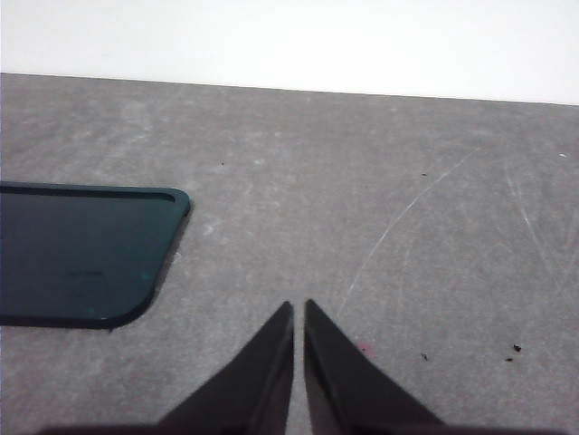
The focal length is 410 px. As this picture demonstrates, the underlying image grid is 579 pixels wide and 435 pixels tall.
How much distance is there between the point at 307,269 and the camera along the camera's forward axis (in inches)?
12.32

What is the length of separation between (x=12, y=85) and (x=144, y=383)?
2.008 ft

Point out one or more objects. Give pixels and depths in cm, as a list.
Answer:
- dark plate [77, 255]: 30.7 cm

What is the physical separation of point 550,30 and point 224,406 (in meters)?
0.747

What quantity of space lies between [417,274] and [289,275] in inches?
3.93

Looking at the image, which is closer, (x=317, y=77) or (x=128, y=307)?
(x=128, y=307)

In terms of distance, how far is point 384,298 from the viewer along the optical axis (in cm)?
29.2

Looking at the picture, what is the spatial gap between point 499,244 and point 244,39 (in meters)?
0.494

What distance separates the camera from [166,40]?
65.3 centimetres

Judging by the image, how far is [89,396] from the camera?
219mm

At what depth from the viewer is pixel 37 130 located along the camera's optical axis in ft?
1.635

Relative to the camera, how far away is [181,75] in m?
0.682

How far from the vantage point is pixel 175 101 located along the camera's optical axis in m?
0.613

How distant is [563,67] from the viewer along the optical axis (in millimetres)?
649

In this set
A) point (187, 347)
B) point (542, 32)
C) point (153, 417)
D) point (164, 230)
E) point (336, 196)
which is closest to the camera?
point (153, 417)

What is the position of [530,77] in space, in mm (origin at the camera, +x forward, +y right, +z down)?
(659, 376, -223)

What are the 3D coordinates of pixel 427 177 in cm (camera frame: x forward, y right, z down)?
(45.4, 14.5, -4.4)

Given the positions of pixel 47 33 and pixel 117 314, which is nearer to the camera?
pixel 117 314
